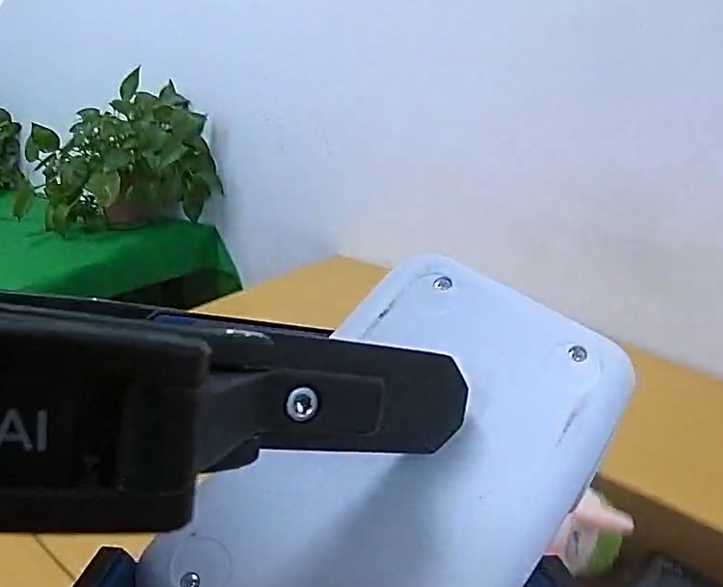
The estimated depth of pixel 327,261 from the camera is 1.12 m.
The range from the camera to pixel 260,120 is 1.18 m.
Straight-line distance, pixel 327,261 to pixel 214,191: 0.34 m.
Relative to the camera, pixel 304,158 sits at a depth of 1.14 m.
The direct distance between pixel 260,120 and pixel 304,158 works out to 0.14 m.
